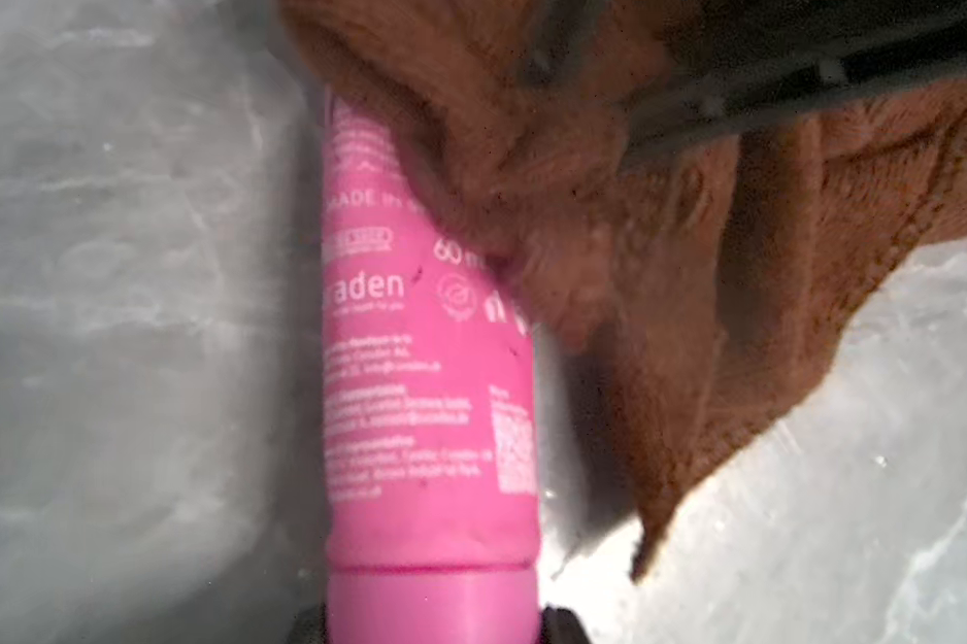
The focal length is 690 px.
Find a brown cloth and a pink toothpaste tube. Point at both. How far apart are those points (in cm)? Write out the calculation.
Brown cloth: pixel (726, 229), depth ~ 11.3 cm
Pink toothpaste tube: pixel (423, 401), depth ~ 9.2 cm
Gap across the image ~ 5.3 cm
Depth gap = 11.3 - 9.2 = 2.1 cm
Straight-line distance = sqrt(gap across the image**2 + depth gap**2) = sqrt(5.3**2 + 2.1**2) = 5.7 cm
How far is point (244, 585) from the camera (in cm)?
10.4
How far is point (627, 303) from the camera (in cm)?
11.1
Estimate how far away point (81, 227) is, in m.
0.11
